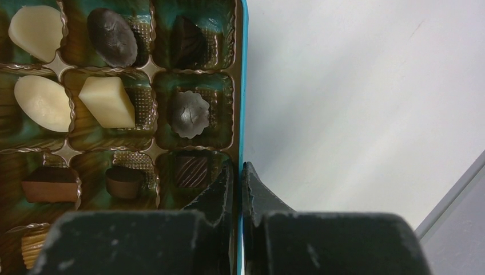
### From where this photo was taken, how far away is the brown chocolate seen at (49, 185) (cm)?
approximately 13.5 centimetres

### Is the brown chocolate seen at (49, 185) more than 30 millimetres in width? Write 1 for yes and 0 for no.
0

